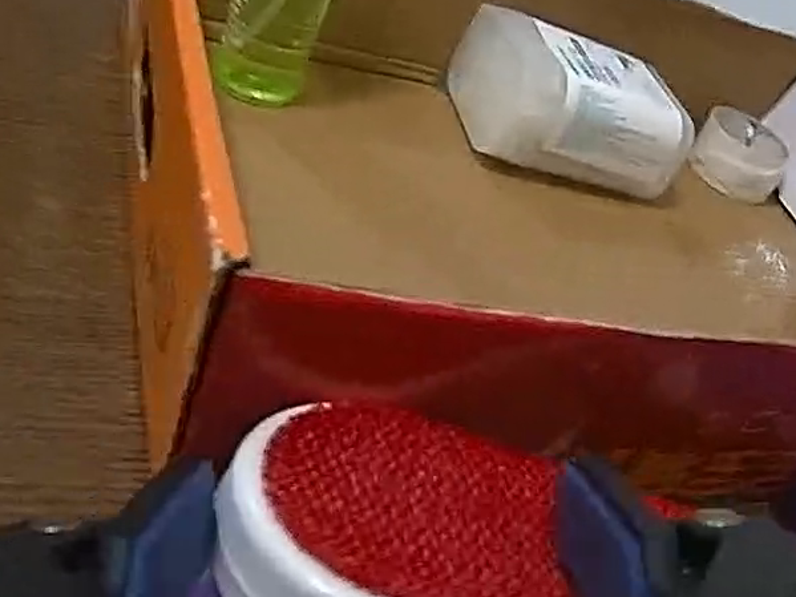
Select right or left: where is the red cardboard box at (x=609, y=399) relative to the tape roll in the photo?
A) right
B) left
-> B
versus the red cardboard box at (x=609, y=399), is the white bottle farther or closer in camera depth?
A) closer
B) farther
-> B
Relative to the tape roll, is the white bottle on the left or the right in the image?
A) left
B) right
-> A
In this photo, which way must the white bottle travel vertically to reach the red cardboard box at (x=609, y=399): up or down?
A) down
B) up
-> A
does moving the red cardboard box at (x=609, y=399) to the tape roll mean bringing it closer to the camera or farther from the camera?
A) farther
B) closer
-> A
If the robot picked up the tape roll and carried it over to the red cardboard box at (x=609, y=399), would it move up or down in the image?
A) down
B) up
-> A
